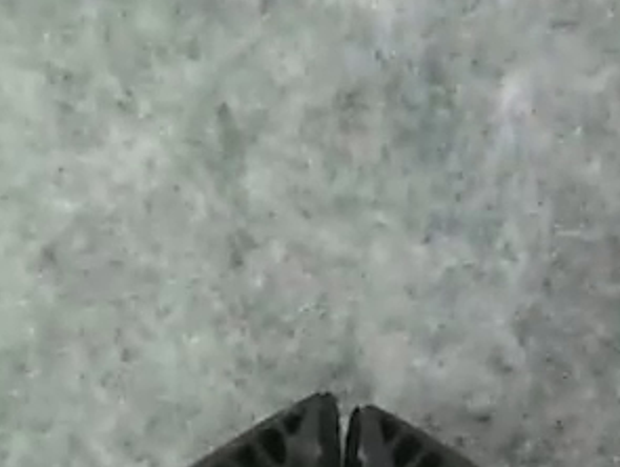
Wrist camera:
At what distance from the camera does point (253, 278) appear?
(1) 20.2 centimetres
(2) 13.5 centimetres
(2)
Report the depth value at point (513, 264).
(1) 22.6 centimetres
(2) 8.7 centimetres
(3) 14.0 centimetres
(3)
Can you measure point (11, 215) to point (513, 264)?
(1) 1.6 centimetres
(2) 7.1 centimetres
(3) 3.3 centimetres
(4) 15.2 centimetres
(2)
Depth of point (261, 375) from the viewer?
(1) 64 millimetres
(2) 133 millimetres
(2)
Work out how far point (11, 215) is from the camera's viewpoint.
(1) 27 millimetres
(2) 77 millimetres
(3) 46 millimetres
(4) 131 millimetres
(4)
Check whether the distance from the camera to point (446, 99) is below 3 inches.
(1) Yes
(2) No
(2)
